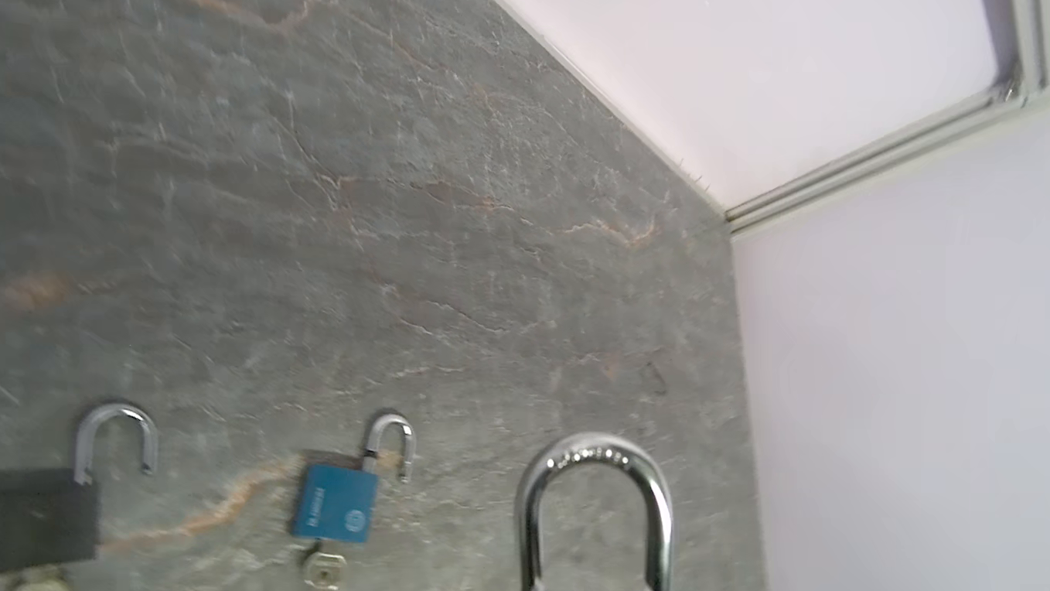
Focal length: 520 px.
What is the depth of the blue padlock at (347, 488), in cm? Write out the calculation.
True size ~ 8.2 cm
Endpoints: (313, 538), (399, 414)
Apparent size = sqrt((399 - 313)**2 + (538 - 414)**2) = 151 px
Distance = focal length * true size / apparent size = 520 * 8.2 / 151 = 28.2 cm
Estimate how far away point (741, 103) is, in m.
0.661
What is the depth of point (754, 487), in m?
0.679
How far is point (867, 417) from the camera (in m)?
0.670
